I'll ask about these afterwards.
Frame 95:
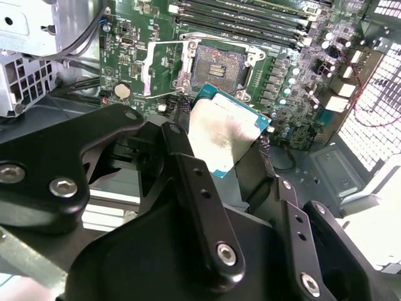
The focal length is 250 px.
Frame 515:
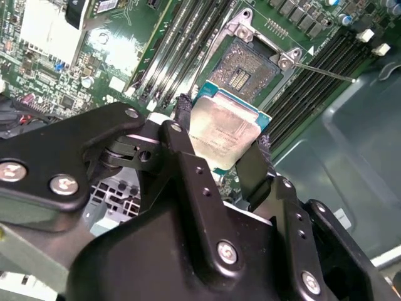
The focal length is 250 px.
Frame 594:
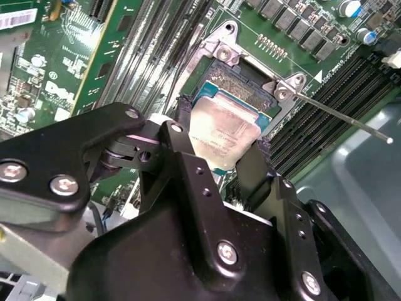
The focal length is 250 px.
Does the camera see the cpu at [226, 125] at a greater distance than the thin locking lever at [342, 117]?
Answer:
yes
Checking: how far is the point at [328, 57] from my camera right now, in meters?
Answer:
roughly 0.153 metres
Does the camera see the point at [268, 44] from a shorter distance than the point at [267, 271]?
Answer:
no
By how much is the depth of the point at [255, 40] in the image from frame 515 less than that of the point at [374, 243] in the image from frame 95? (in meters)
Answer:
0.049 metres
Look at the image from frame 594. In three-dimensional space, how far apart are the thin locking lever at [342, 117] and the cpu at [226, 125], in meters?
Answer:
roughly 0.059 metres
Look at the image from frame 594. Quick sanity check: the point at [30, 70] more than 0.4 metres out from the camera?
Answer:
no
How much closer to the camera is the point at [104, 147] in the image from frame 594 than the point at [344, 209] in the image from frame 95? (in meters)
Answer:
0.151 metres
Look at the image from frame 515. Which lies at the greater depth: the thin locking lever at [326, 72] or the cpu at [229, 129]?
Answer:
the thin locking lever
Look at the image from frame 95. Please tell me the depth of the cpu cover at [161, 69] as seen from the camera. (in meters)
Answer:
roughly 0.306 metres
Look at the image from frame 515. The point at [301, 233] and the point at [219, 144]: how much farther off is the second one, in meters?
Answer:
roughly 0.064 metres
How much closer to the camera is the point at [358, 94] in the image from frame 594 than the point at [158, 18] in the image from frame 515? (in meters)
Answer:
0.044 metres
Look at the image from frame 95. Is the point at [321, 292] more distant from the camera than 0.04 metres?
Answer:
yes
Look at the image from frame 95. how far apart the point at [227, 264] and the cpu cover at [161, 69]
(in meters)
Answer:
roughly 0.281 metres
